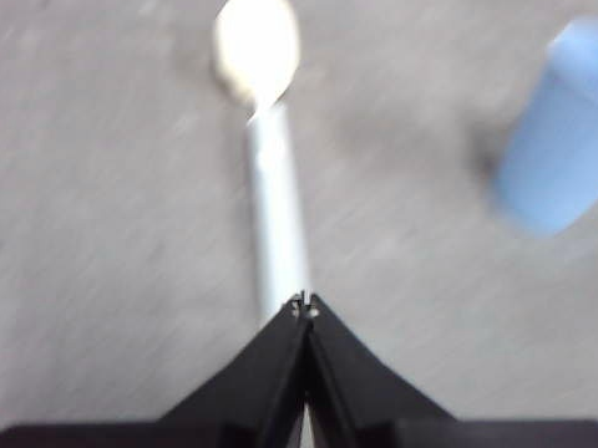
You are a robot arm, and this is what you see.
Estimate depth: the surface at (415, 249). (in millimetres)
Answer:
333
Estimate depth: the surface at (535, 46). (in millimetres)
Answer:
588
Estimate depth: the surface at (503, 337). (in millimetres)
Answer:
303
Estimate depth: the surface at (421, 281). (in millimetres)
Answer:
317
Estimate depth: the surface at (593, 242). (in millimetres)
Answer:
379
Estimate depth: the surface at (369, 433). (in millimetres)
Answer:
69
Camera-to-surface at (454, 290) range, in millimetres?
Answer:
318
